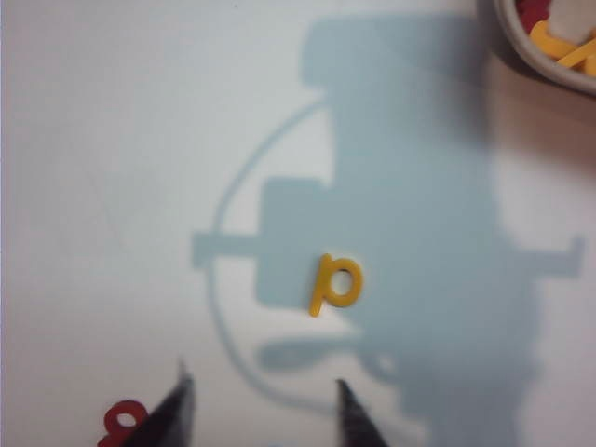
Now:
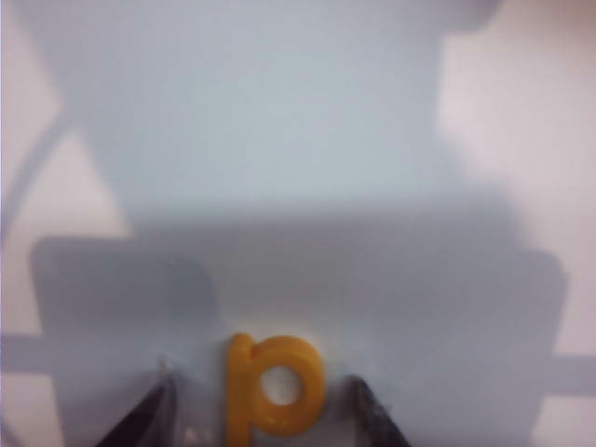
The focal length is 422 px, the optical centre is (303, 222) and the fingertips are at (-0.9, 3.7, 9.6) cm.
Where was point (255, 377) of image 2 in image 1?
[330, 274]
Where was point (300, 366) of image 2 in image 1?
[353, 271]
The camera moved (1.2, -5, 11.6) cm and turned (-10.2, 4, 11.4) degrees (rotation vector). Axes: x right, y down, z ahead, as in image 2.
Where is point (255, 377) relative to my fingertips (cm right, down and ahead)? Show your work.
Match in image 1: (330, 274)
Lens distortion: small
Without the rotation = (330, 274) rotated by (10.2, -4, -11.4) degrees = (303, 196)
Disparity in y = 196 - 377 = -181 px
Pixels from centre = 196 - 222 = -26 px
Depth = (focal length · move down - pixels from centre · move ahead) / disparity = (422 · (-5) - (-26) · 11.6) / (-181) = (-2110 - (-301.6)) / (-181) = -1808.4 / (-181) = 10.0 cm
Right of the camera = (x - centre x) · depth / focal length = (255 - 303) · 10.0 / 422 = -1.1 cm
Down from the camera = (y - centre y) · depth / focal length = (377 - 222) · 10.0 / 422 = 3.7 cm
From the fingertips = (right, down, depth) - fingertips = (-1.1, 3.7, 10.0) - (-0.9, 3.7, 9.6) = (-0.2, 0.0, 0.4) cm
Is that point where the fingertips would close? yes
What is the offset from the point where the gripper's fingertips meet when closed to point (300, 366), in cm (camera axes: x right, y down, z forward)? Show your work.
Match in image 1: (353, 271)
Lens distortion: small
Without the rotation = (353, 271) rotated by (10.2, -4, -11.4) degrees = (325, 188)
Disparity in y = 188 - 366 = -178 px
Pixels from centre = 188 - 222 = -34 px
Depth = (focal length · move down - pixels from centre · move ahead) / disparity = (422 · (-5) - (-34) · 11.6) / (-178) = (-2110 - (-394.4)) / (-178) = -1715.6 / (-178) = 9.6 cm
Right of the camera = (x - centre x) · depth / focal length = (300 - 303) · 9.6 / 422 = -0.1 cm
Down from the camera = (y - centre y) · depth / focal length = (366 - 222) · 9.6 / 422 = 3.3 cm
From the fingertips = (right, down, depth) - fingertips = (-0.1, 3.3, 9.6) - (-0.9, 3.7, 9.6) = (0.8, -0.4, 0.0) cm
Is that point where the fingertips would close? yes
